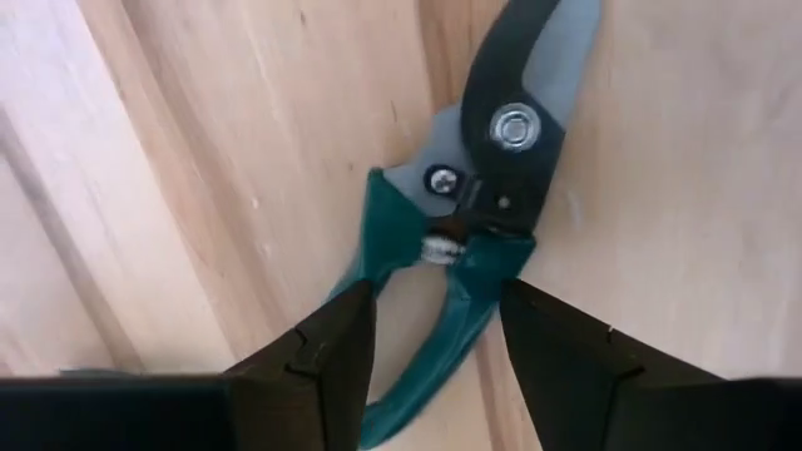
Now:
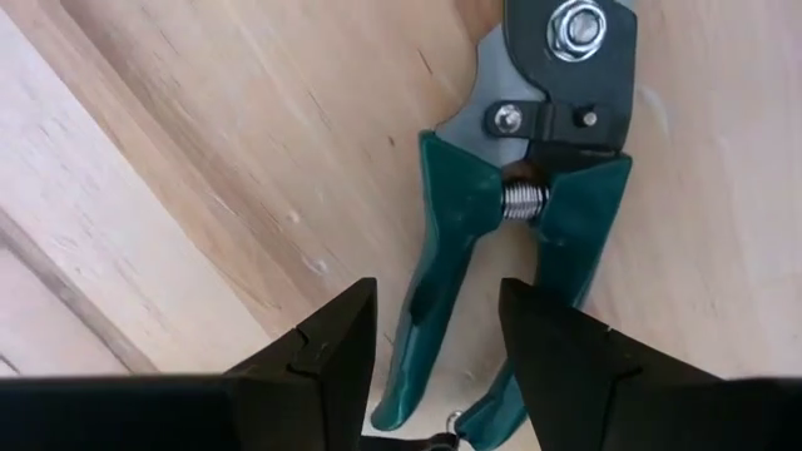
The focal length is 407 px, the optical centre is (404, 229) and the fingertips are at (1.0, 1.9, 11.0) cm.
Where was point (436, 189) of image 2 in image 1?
[370, 220]
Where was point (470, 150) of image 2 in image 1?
[407, 196]
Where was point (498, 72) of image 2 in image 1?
[445, 141]
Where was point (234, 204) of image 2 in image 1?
[207, 177]
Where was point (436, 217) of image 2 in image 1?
[364, 241]
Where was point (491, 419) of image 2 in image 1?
[373, 423]
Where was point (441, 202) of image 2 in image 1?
[372, 231]
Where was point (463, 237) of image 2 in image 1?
[381, 264]
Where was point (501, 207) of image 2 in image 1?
[420, 249]
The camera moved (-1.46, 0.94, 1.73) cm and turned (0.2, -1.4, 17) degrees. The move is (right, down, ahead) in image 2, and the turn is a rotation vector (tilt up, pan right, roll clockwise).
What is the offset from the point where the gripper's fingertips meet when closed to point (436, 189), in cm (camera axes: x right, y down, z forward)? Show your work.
Same point in image 1: (370, 220)
Lens distortion: small
Without the rotation = (370, 220) rotated by (-0.2, 1.4, -17) degrees = (379, 230)
Parallax in x = 379 - 436 = -57 px
Pixels from centre = 379 - 404 = -25 px
Depth = (focal length · move right - pixels from centre · move ahead) / parallax = (407 · (-1.46) - (-25) · 1.73) / (-57) = (-594.22 - (-43.25)) / (-57) = -550.97 / (-57) = 9.7 cm
Right of the camera = (x - centre x) · depth / focal length = (436 - 404) · 9.7 / 407 = 0.8 cm
Down from the camera = (y - centre y) · depth / focal length = (189 - 229) · 9.7 / 407 = -1.0 cm
Offset = (right, down, depth) - fingertips = (0.8, -1.0, 9.7) - (1.0, 1.9, 11.0) = (-0.2, -2.9, -1.3) cm
Is that point where the fingertips would close? no
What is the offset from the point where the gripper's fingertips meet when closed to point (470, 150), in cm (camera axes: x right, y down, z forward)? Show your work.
Same point in image 1: (407, 196)
Lens distortion: small
Without the rotation = (407, 196) rotated by (-0.2, 1.4, -17) degrees = (407, 197)
Parallax in x = 407 - 470 = -63 px
Pixels from centre = 407 - 404 = 3 px
Depth = (focal length · move right - pixels from centre · move ahead) / parallax = (407 · (-1.46) - 3 · 1.73) / (-63) = (-594.22 - 5.19) / (-63) = -599.41 / (-63) = 9.5 cm
Right of the camera = (x - centre x) · depth / focal length = (470 - 404) · 9.5 / 407 = 1.5 cm
Down from the camera = (y - centre y) · depth / focal length = (150 - 229) · 9.5 / 407 = -1.8 cm
Offset = (right, down, depth) - fingertips = (1.5, -1.8, 9.5) - (1.0, 1.9, 11.0) = (0.5, -3.7, -1.5) cm
Is that point where the fingertips would close? no
